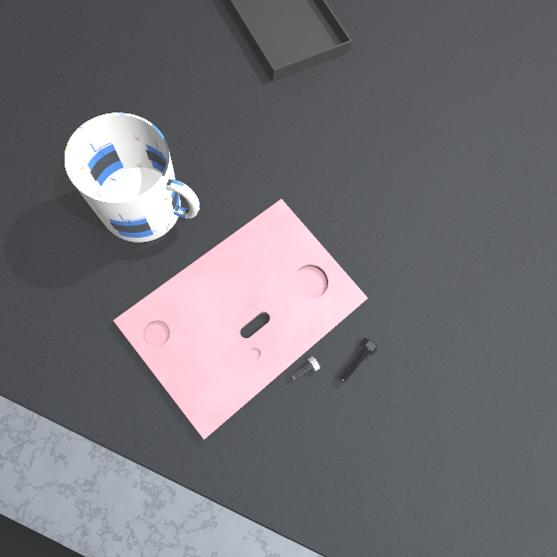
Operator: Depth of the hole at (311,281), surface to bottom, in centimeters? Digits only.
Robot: 0.7
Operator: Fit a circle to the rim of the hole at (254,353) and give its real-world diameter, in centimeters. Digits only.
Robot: 1.1
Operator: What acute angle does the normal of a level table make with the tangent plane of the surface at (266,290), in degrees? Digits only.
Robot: 90
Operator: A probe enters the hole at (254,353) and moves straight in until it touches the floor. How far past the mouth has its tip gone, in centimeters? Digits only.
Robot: 0.3
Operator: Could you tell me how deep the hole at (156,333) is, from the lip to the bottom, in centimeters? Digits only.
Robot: 0.5
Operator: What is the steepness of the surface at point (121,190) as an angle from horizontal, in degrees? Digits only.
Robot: 0
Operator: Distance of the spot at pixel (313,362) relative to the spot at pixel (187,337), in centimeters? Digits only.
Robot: 12.7
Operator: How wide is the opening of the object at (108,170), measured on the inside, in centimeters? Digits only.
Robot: 8.2
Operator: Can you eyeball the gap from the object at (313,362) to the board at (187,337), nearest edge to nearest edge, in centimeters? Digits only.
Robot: 0.7
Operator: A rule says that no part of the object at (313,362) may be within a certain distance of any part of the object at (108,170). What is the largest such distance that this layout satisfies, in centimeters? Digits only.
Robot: 18.1
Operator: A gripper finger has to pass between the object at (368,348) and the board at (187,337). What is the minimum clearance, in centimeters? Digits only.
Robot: 2.8
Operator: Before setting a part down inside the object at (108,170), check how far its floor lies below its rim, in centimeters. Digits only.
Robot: 8.8
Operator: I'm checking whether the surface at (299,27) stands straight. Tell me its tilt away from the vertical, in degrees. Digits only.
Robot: 90
